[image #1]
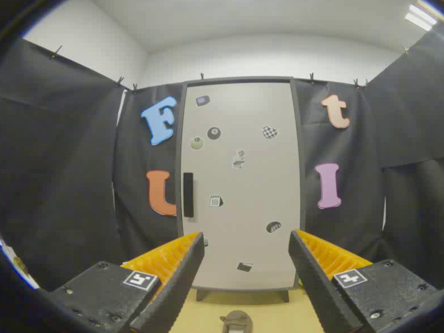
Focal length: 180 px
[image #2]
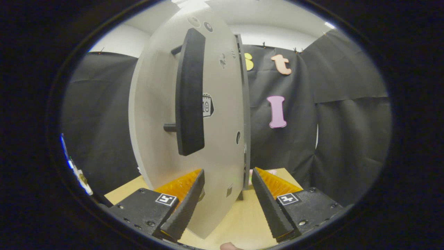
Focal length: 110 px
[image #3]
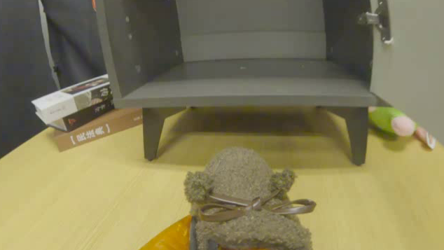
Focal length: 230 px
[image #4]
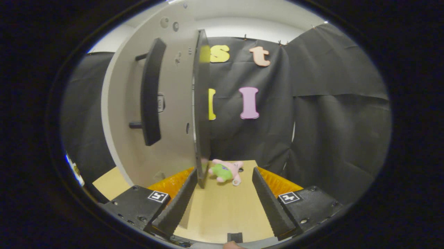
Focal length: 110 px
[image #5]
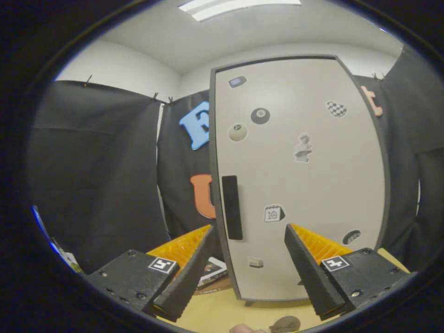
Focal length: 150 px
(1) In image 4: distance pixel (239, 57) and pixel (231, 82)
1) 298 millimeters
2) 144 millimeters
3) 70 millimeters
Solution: 1)
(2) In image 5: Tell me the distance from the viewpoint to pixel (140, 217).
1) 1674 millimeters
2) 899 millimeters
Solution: 2)
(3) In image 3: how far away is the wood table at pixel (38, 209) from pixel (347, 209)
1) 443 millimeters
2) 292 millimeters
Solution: 1)
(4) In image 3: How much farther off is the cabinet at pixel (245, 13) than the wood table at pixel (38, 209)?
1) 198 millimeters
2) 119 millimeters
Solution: 1)
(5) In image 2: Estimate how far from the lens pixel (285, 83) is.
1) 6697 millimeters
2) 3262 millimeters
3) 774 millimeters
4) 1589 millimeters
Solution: 3)
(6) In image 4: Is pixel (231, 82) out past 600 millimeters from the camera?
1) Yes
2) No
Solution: 1)
